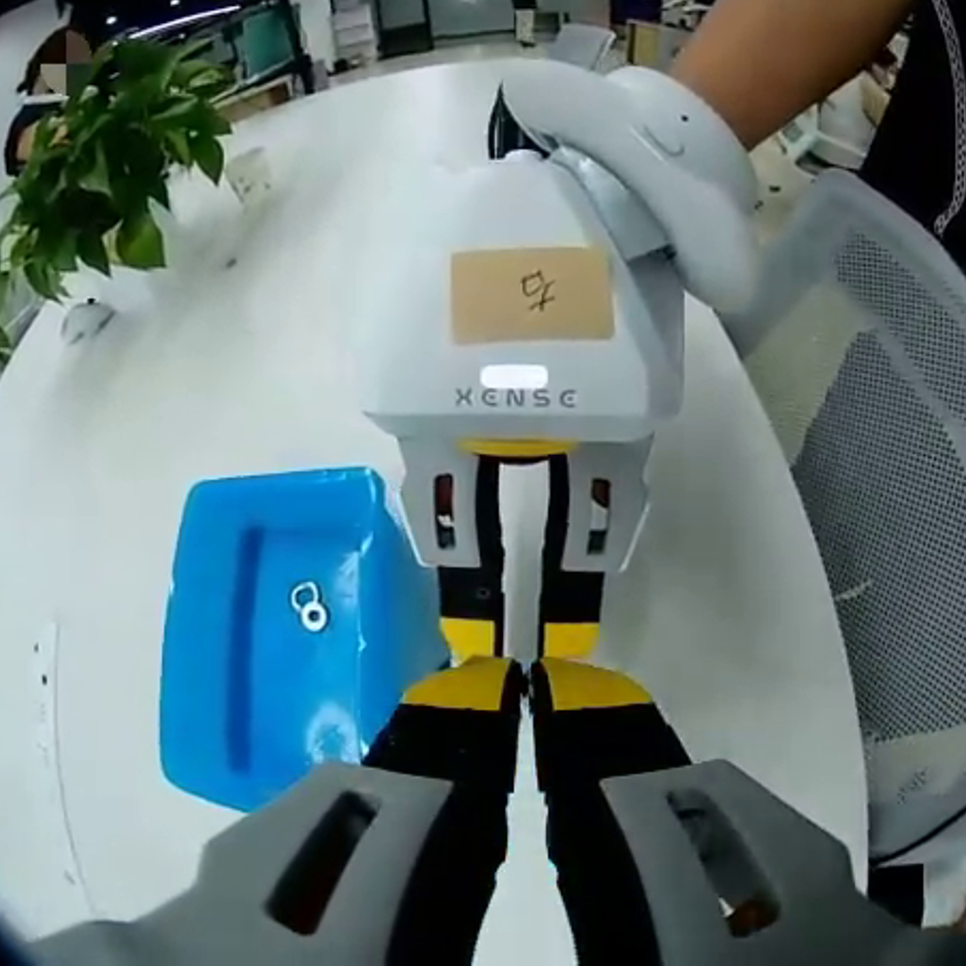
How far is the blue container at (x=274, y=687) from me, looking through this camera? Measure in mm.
Maybe 195 mm.

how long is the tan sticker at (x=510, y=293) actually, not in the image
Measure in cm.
Around 2.5 cm, longest side.

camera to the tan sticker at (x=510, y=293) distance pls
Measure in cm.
Estimated at 6.8 cm.

